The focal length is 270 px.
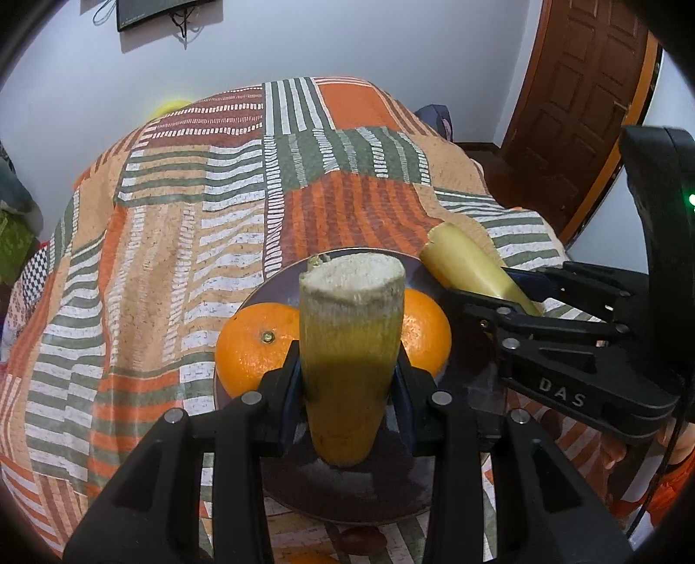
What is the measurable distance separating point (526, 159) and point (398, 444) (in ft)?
6.975

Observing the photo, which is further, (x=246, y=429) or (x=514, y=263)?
(x=514, y=263)

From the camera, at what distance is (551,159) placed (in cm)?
131.0

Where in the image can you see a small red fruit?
[362,539]

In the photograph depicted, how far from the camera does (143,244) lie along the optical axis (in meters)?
0.211

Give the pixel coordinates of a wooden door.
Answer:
[577,108]

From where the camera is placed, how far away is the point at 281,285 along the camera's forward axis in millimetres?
189

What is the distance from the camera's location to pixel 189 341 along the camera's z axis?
0.169 meters

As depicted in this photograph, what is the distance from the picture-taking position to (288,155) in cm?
30.5

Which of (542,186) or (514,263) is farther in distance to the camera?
(542,186)

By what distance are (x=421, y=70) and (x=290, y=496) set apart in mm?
1616

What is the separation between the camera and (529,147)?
143.4cm

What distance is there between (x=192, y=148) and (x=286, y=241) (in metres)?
0.219

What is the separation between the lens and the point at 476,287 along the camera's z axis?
0.146 metres

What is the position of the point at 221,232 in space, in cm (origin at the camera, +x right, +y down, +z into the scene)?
(-13.0, -4.9, 24.9)

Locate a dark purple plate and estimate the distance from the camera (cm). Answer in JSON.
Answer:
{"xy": [342, 490], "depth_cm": 12.0}

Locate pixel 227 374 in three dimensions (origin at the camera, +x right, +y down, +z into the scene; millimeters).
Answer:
(-63, 49, 123)

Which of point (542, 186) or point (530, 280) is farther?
point (542, 186)

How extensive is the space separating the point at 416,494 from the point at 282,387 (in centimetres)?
11.6

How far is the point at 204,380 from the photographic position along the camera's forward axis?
0.499 ft
